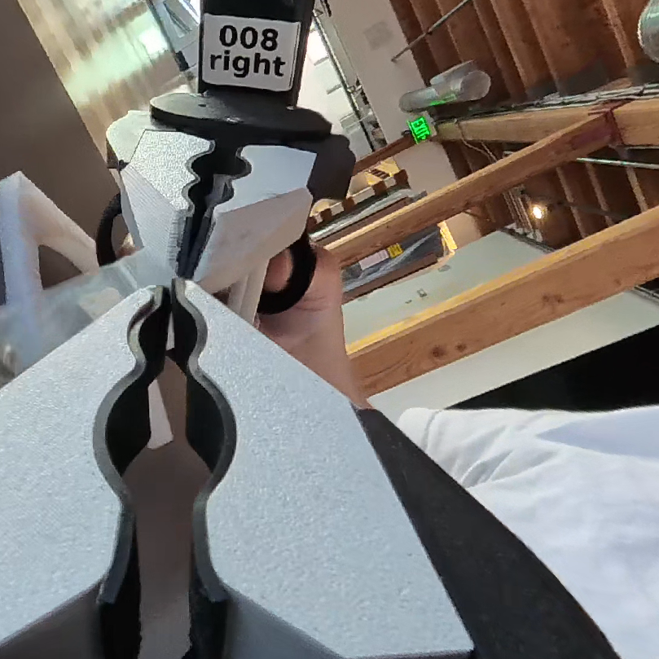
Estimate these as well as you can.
the camera and the spot at <102, 327> more than 200 mm apart?
[1] No [2] Yes
1
Which of the spot at <101, 145> and the spot at <41, 72> is at the front, depth-wise?
[1] the spot at <101, 145> [2] the spot at <41, 72>
2
Say the depth of the spot at <131, 270>.
[1] 152 mm [2] 269 mm [3] 86 mm [4] 475 mm
1
